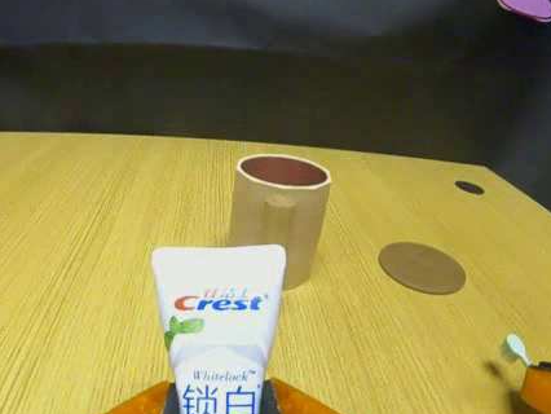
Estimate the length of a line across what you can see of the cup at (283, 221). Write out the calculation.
Real span: about 7.1 cm
Opposite edges: (232, 211), (320, 229)
Span in the image = sqrt((320 - 232)^2 + (229 - 211)^2) = 90 px
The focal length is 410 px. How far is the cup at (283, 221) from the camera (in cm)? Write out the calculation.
Distance = focal length * real span / span in the image = 410 * 7.1 / 90 = 32.3 cm
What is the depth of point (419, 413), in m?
0.222
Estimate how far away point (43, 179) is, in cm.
50.3
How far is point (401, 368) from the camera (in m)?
0.260
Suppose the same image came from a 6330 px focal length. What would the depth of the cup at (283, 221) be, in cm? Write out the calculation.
Distance = focal length * real span / span in the image = 6330 * 7.1 / 90 = 499.4 cm
